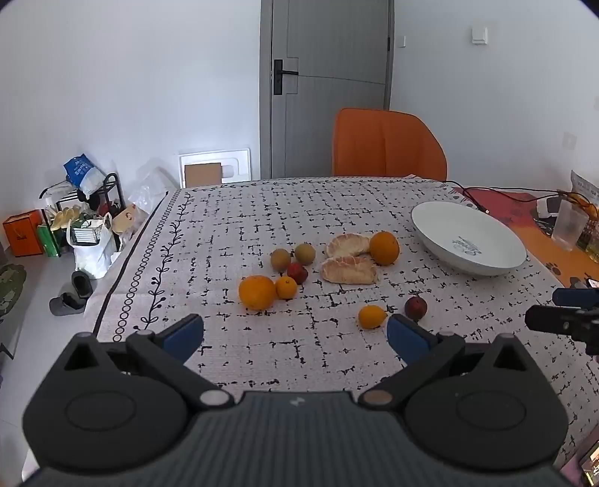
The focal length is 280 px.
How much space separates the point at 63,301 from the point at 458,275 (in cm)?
173.8

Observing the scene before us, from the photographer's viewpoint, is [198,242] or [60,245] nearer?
[198,242]

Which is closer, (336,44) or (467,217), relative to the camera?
(467,217)

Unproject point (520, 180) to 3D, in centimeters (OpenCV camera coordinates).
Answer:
(85.3, -26.7, 78.8)

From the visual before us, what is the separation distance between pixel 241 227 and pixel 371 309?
0.242 meters

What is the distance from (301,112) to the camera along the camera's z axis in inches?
62.80

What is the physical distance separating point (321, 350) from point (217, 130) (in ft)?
5.423

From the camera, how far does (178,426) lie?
4.3 centimetres

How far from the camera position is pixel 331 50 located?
4.609 feet

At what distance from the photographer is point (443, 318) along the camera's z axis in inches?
10.61

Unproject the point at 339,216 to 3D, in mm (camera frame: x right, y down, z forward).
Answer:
(69, -55, 453)

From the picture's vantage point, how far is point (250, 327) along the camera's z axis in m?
0.261

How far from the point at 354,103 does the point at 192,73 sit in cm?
104.0

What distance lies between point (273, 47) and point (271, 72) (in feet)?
0.547

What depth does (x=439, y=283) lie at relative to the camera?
1.047 feet

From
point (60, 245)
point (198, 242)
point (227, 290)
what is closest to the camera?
point (227, 290)

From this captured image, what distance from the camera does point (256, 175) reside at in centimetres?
176.3

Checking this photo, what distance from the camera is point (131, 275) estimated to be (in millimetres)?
313

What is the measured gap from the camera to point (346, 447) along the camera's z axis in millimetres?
41

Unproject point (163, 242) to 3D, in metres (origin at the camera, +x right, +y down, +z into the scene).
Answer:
(-0.201, -0.012, 0.383)

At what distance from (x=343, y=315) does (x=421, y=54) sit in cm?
163.2

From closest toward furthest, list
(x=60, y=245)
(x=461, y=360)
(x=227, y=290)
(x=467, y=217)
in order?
1. (x=461, y=360)
2. (x=227, y=290)
3. (x=467, y=217)
4. (x=60, y=245)

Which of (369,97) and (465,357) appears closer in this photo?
(465,357)
